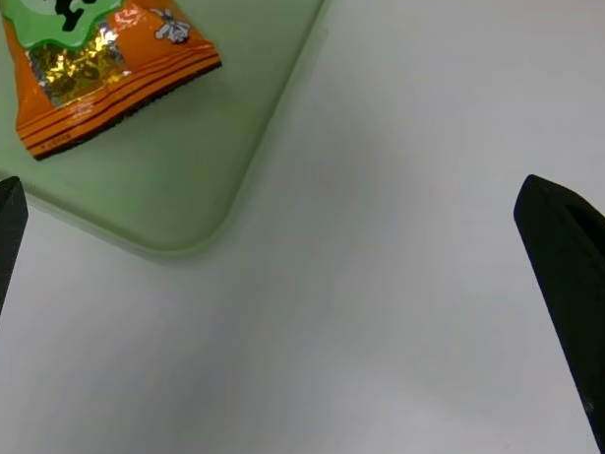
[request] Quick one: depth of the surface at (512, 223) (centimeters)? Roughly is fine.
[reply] It's about 31 centimeters away.
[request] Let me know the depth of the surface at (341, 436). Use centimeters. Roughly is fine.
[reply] Around 30 centimeters.
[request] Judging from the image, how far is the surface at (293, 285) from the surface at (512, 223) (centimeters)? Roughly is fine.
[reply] approx 11 centimeters
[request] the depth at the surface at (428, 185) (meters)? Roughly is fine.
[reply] Approximately 0.32 meters.
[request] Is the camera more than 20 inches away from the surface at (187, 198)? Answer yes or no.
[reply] No.
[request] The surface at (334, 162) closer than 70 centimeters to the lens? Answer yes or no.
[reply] Yes.
